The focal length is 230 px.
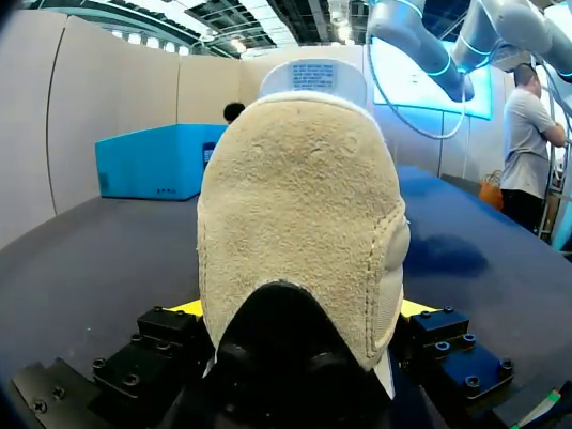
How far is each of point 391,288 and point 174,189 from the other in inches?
15.96

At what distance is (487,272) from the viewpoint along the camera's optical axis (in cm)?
15.5

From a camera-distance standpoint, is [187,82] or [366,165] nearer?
[366,165]

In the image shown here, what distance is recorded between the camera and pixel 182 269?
18.9cm

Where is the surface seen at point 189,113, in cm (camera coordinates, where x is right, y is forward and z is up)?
(-108.6, 217.4, 109.9)

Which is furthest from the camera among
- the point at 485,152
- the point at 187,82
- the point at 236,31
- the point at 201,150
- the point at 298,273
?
the point at 236,31

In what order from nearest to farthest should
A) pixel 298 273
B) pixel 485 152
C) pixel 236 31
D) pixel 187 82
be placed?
pixel 298 273, pixel 485 152, pixel 187 82, pixel 236 31

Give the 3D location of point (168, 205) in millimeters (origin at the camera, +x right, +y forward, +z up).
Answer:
(-210, 366, 14)

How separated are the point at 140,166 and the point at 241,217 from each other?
0.44 meters

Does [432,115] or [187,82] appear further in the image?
[187,82]

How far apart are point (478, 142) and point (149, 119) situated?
3.07 metres

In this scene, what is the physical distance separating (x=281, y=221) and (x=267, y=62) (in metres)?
2.75

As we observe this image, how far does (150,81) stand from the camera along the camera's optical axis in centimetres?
163.2

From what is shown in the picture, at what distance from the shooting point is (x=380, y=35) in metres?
0.31

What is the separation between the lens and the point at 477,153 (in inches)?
55.17

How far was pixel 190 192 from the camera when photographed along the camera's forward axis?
1.325 feet

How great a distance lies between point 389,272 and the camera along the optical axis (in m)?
0.06

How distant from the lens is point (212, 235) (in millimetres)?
65

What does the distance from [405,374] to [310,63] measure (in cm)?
17.5

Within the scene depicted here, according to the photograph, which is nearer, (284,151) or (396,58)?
(284,151)

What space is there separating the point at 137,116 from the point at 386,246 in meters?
2.34

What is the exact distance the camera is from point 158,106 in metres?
1.85

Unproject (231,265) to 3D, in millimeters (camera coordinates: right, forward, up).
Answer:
(-16, 62, -15)
